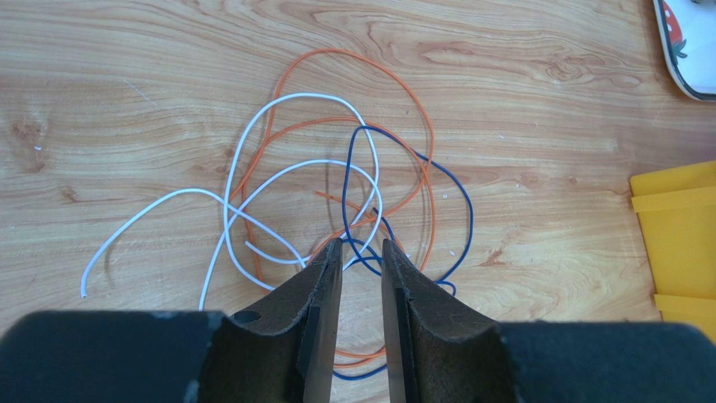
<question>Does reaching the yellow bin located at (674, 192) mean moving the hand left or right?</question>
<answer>My answer: right.</answer>
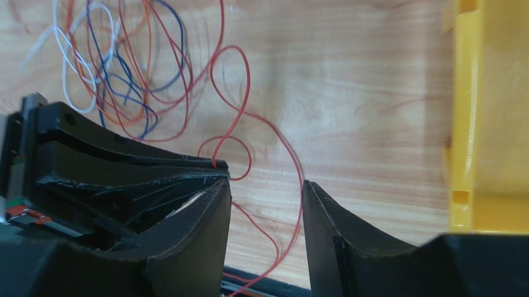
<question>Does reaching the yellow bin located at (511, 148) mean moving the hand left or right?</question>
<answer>My answer: right.</answer>
